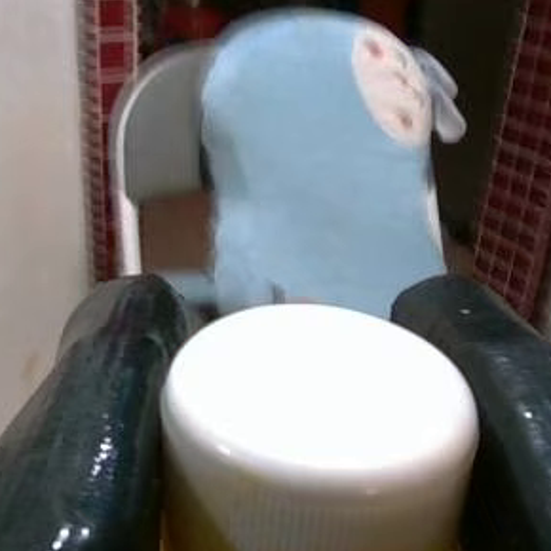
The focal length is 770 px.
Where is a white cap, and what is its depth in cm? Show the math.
Location: (320, 432)
Opposite edges: (166, 476), (468, 476)
Apparent size = 468 - 166 = 302 px
True size ~ 2.5 cm
Depth = focal length * true size / apparent size = 770 * 2.5 / 302 = 6.4 cm
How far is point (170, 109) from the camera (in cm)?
96.9
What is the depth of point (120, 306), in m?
0.082
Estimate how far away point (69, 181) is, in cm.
104.2
